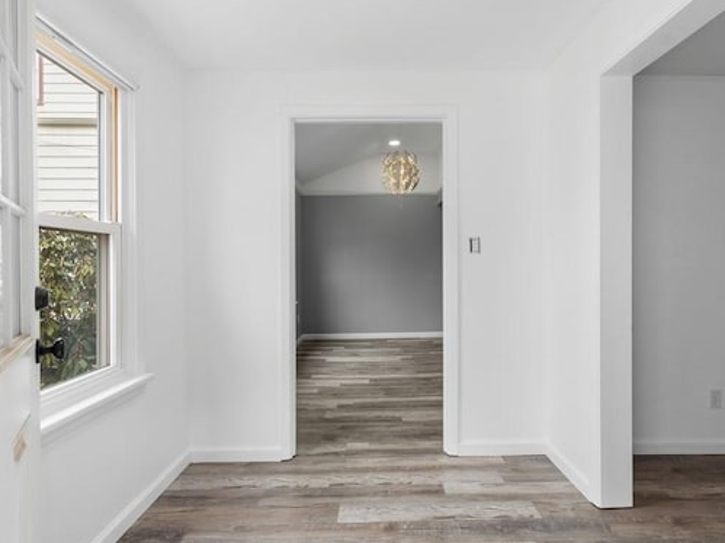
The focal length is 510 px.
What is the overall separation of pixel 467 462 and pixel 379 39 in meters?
2.45

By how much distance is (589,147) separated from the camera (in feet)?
8.28

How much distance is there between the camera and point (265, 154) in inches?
123

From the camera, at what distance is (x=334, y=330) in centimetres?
816

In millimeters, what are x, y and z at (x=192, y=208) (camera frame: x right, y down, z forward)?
(-1030, -384, 3115)

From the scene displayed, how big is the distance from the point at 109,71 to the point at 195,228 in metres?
1.07

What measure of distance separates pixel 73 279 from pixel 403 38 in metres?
1.96

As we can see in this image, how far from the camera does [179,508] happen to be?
254cm

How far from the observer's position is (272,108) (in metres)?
3.13

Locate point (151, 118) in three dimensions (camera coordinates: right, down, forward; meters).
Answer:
(-1.09, -0.79, 2.66)

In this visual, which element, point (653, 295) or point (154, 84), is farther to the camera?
point (653, 295)

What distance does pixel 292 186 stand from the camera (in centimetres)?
319

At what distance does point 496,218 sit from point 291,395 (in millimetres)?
1676

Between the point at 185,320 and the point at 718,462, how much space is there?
10.8ft

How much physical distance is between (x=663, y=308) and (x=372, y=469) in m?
2.05

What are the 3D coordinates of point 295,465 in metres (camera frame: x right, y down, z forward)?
(-0.40, 1.16, 3.08)

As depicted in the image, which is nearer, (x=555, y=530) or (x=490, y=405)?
(x=555, y=530)

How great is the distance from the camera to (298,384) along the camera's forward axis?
5.19m

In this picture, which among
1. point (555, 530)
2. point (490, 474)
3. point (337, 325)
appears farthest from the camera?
point (337, 325)

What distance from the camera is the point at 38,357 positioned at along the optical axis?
1.30 m

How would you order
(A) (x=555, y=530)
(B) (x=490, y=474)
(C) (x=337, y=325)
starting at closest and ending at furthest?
(A) (x=555, y=530), (B) (x=490, y=474), (C) (x=337, y=325)

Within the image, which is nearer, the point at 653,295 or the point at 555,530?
the point at 555,530

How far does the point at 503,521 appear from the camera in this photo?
2.36m
